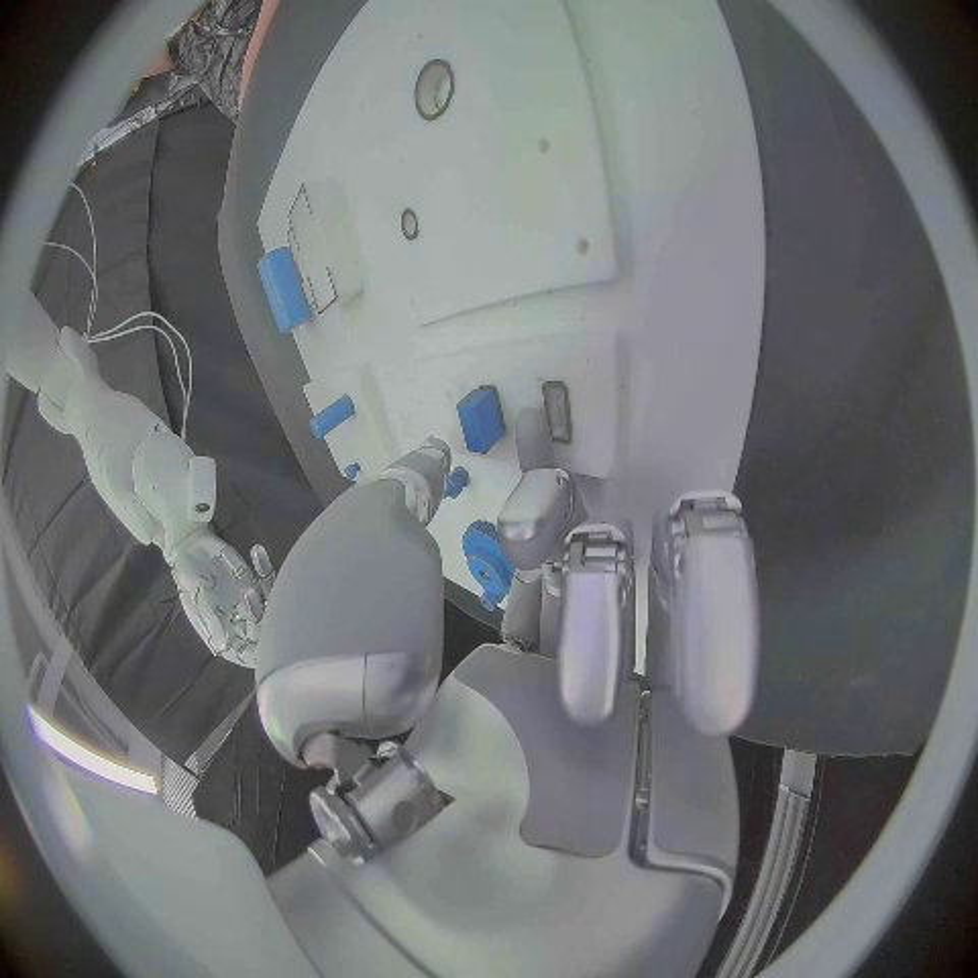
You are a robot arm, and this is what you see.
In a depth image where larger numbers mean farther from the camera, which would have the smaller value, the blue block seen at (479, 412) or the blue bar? the blue block
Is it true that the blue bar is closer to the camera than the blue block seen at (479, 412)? no
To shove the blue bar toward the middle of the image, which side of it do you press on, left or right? left
